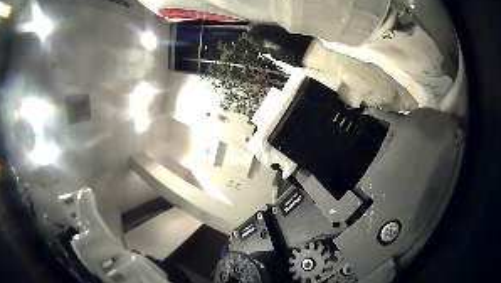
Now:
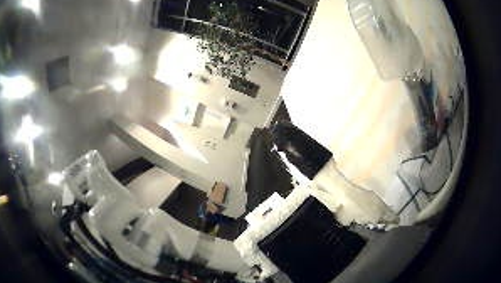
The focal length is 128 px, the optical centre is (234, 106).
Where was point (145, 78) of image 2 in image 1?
[165, 119]
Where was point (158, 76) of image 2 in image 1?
[178, 117]
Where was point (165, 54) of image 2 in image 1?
[183, 95]
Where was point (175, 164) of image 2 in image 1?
[195, 205]
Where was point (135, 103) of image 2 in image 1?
[156, 144]
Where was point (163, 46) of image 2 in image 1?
[181, 87]
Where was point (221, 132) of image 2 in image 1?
[244, 170]
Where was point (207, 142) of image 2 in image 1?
[230, 182]
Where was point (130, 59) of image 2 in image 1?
[149, 101]
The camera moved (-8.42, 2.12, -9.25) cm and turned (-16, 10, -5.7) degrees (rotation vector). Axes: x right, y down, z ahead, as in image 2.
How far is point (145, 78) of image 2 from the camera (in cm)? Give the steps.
Match in image 1: (165, 119)
Lens distortion: too large to triangulate
Depth ≈ 388.5 cm
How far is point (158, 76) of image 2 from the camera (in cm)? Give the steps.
Match in image 1: (178, 117)
Lens distortion: too large to triangulate
Depth ≈ 361.8 cm
